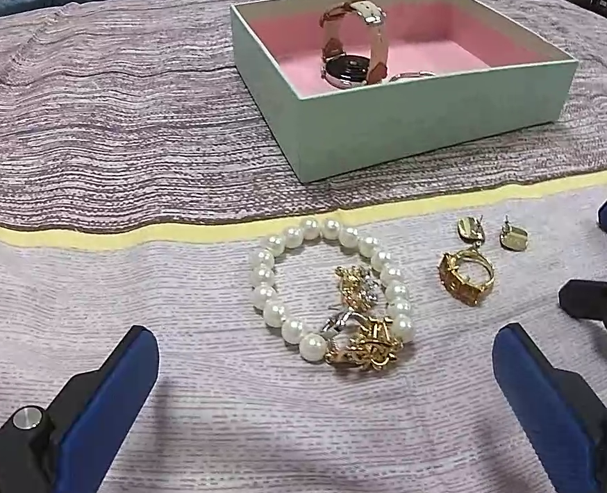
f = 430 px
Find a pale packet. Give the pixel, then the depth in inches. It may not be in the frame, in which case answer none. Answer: none
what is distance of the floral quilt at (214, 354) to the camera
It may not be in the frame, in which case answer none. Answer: none
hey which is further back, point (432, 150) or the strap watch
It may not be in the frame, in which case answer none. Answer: the strap watch
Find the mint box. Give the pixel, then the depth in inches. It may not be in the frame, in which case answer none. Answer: (429, 119), 8.3 in
